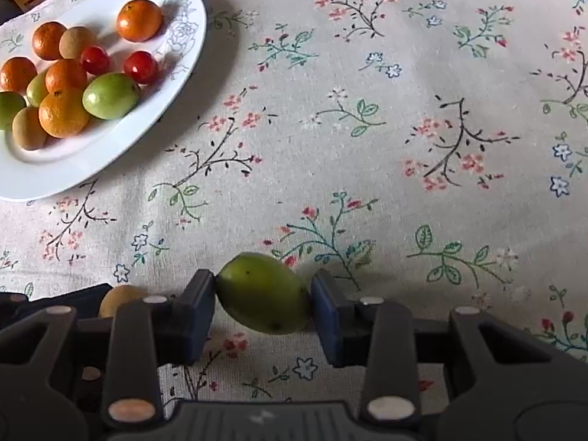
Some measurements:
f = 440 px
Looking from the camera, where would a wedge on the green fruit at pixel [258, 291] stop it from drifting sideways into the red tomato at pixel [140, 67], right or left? left
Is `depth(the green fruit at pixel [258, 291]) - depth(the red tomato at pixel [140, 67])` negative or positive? negative
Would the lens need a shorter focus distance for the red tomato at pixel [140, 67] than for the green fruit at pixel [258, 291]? no
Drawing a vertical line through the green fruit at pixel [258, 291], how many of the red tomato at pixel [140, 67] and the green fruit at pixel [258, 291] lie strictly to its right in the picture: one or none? none
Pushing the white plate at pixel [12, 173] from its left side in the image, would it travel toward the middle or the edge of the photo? the middle
